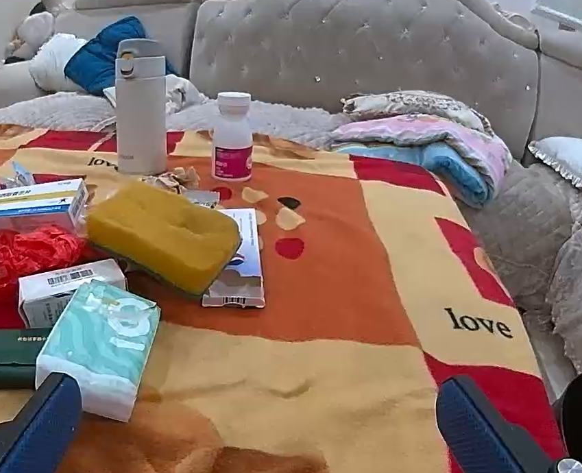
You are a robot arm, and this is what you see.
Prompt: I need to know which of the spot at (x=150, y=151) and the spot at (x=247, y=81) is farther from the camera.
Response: The spot at (x=247, y=81)

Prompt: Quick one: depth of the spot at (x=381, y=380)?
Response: 22.9cm

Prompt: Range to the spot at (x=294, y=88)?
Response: 162.2cm

